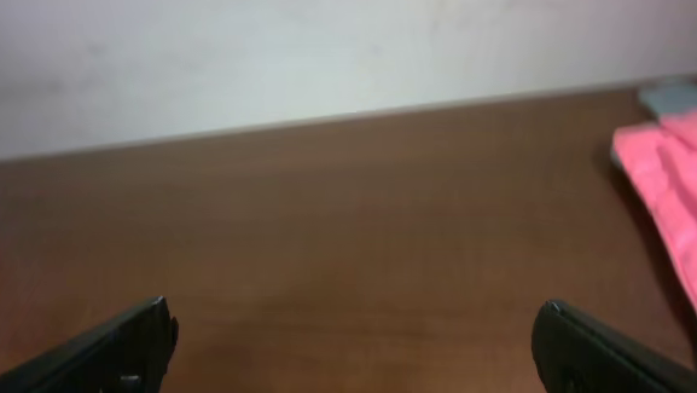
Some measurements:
Prompt: Along the direction of approach, how far does the pink fabric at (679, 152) lie ahead of the tips, in inches? Roughly is fine. Format: JSON
Response: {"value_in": 9}

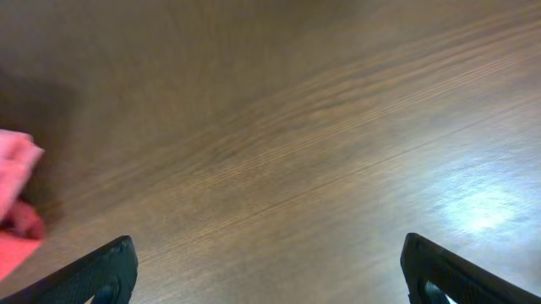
Prompt: Along the direction of approach, how far does the pink fabric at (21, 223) lie ahead of the tips, in inches? Roughly is fine. Format: JSON
Response: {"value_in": 4}

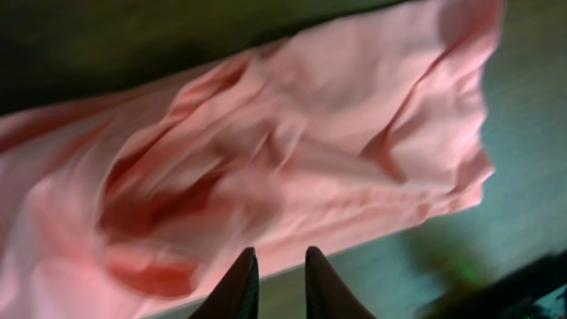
Prompt: Along the direction of approach, how far does the pink fabric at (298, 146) lie ahead of the tips, in inches? Roughly is fine. Format: JSON
Response: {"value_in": 5}

